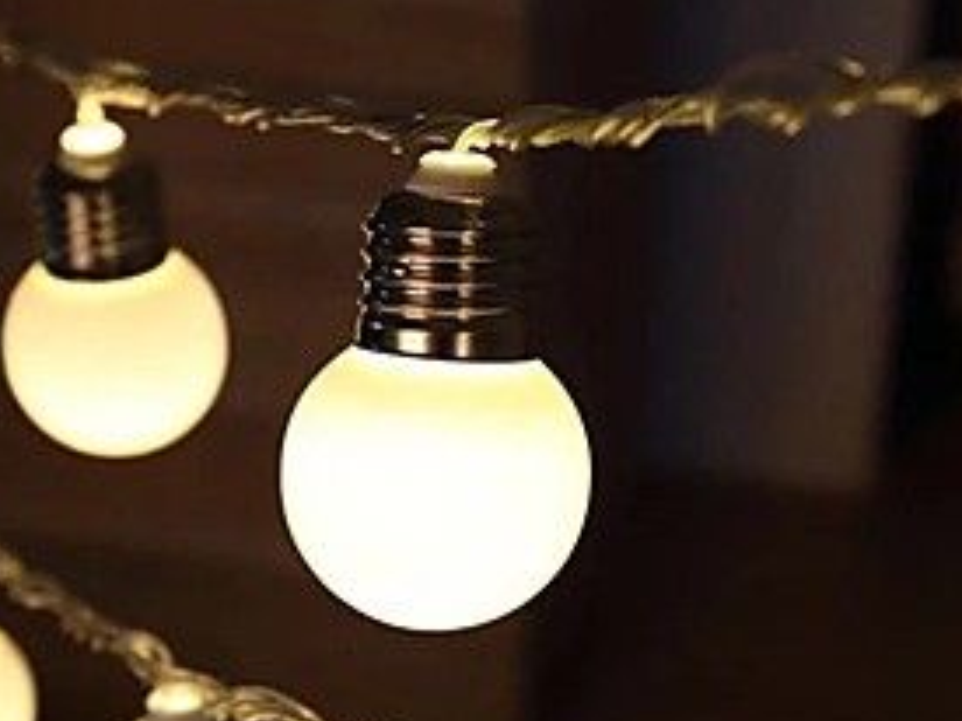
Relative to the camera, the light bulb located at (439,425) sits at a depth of 65 centimeters.
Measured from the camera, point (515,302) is 65 centimeters away.
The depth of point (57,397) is 78 centimeters.
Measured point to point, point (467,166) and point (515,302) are 2 centimeters apart.
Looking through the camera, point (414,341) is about 65 centimeters away.
